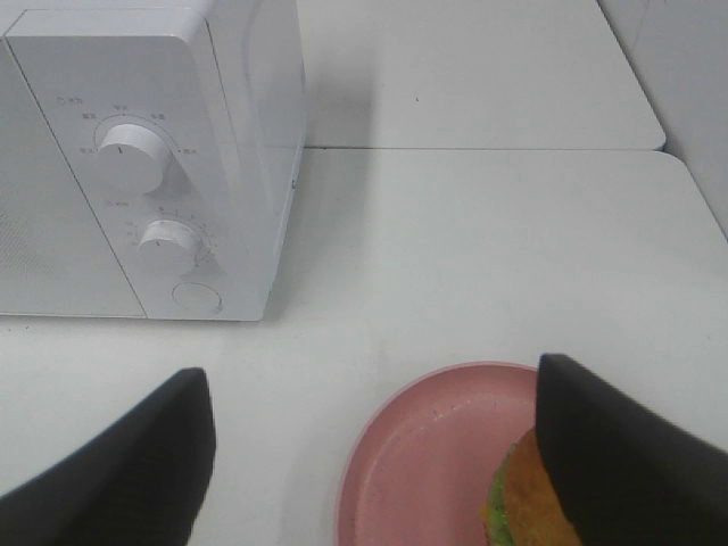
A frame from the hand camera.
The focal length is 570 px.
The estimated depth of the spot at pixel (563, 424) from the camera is 4 in.
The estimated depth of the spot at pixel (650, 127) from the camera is 25 in.
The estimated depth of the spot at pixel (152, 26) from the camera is 11 in.
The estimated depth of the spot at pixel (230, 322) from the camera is 18 in.
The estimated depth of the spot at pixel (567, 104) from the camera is 26 in.
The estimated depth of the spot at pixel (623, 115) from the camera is 26 in.
